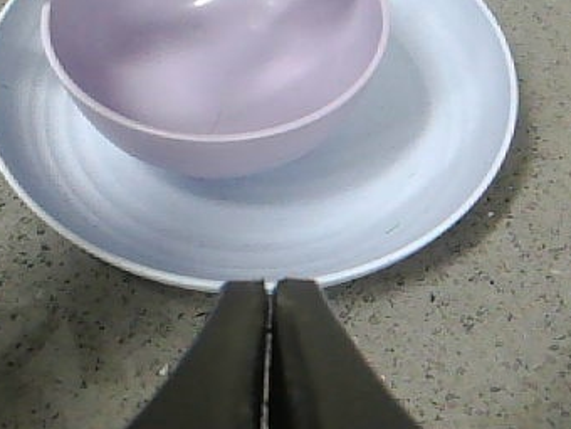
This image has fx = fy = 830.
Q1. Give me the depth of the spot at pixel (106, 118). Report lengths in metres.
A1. 0.291

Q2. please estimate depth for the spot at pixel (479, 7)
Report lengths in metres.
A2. 0.378

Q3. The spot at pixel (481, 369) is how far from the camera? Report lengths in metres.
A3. 0.309

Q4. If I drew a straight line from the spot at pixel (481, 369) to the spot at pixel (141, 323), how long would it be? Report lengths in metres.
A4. 0.124

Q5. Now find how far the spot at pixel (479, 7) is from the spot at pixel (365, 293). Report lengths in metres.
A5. 0.148

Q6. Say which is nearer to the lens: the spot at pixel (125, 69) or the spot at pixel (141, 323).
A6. spot at pixel (141, 323)

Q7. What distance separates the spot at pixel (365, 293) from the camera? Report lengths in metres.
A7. 0.325

